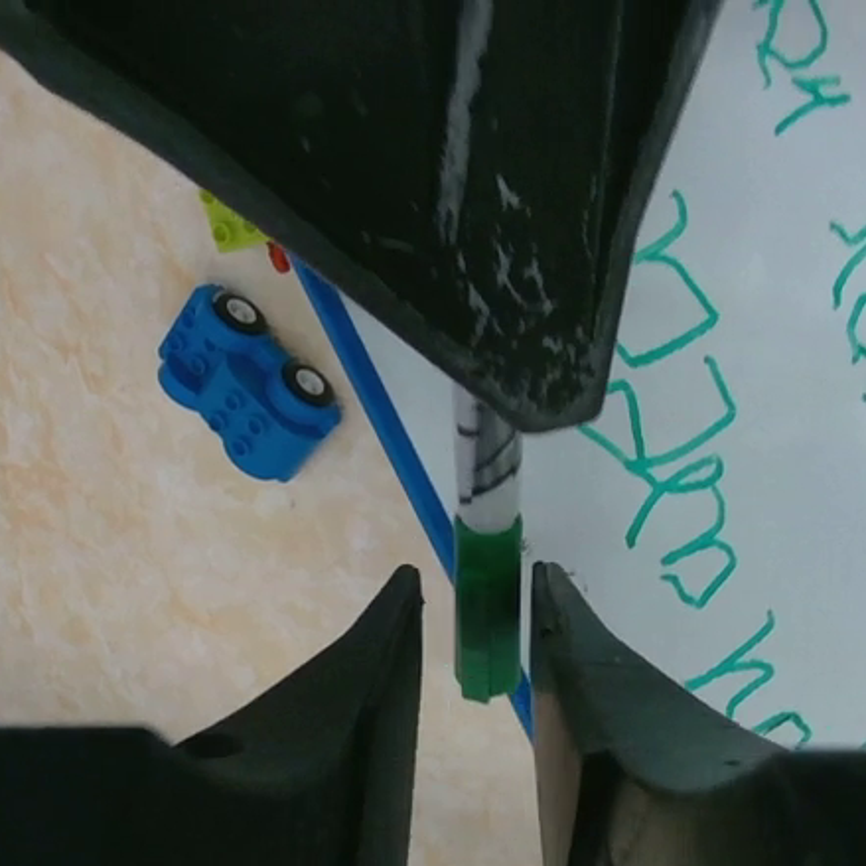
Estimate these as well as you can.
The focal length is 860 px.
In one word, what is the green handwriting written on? Whiteboard
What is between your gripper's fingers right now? A marker with a green end
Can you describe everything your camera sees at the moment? Dark gripper parts frame the view, with a white marker that has a green end between the fingers. On the left, a blue toy vehicle with black tires lies on a mottled beige surface, near a yellow-green toy brick and a small red piece. On the right is a white board with a blue edge and green handwriting.
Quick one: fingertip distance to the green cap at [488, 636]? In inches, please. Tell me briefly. Around 0.4 inches to the green cap at [488, 636].
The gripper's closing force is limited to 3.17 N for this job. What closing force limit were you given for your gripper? 3.17 N
